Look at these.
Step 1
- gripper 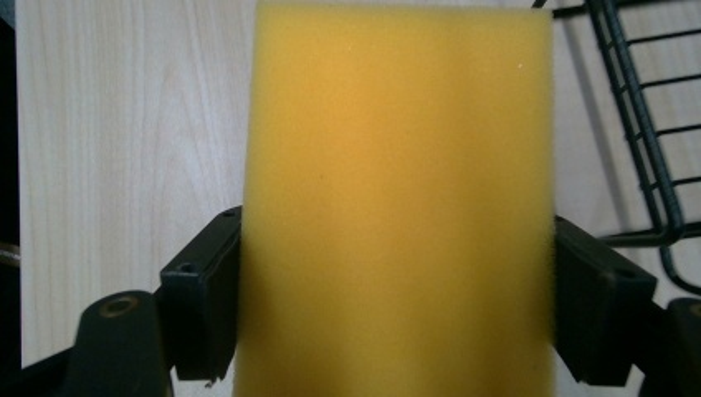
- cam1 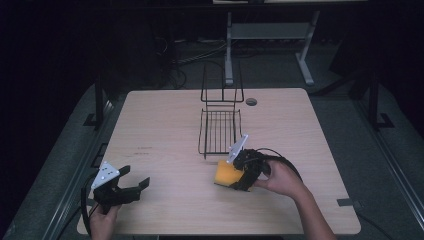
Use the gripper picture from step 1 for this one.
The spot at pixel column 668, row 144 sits 6.2 inches from the camera.
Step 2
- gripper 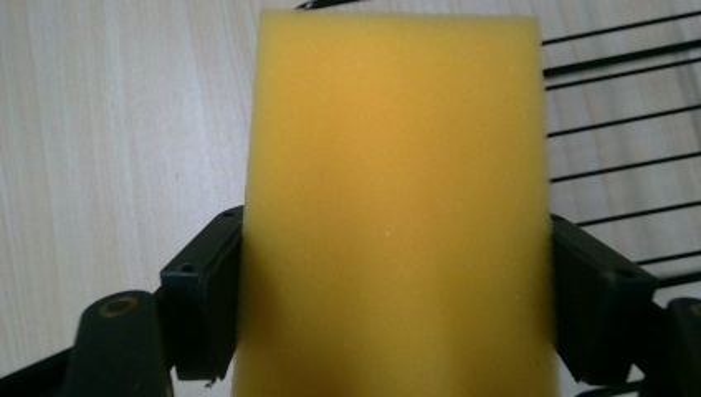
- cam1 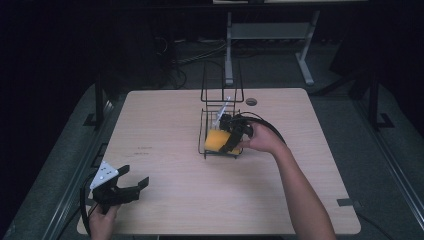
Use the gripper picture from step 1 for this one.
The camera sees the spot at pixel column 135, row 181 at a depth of 6.2 inches.
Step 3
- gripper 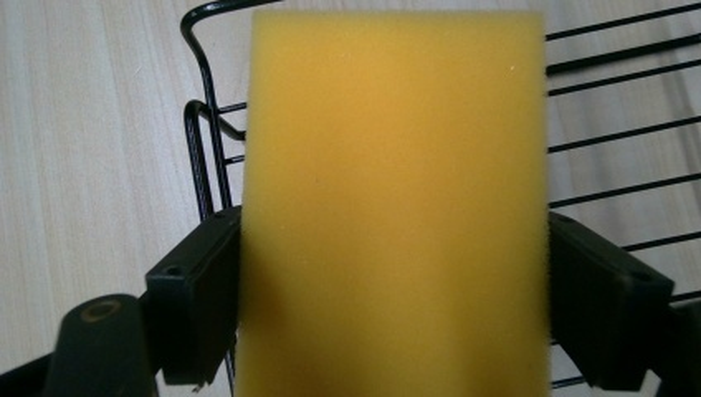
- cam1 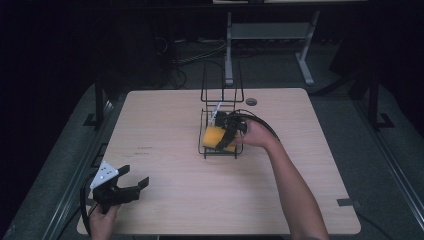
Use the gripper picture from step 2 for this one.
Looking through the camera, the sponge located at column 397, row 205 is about 3.0 inches away.
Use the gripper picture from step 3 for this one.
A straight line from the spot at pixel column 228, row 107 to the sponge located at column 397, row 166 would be 4.0 inches long.
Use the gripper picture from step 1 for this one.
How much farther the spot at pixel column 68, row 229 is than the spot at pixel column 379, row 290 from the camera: 3.2 inches.
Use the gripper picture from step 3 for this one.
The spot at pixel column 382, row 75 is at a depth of 2.9 inches.
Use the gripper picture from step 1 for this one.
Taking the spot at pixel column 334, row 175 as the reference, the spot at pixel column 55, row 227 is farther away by 3.2 inches.
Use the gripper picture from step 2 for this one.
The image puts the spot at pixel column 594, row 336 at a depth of 2.7 inches.
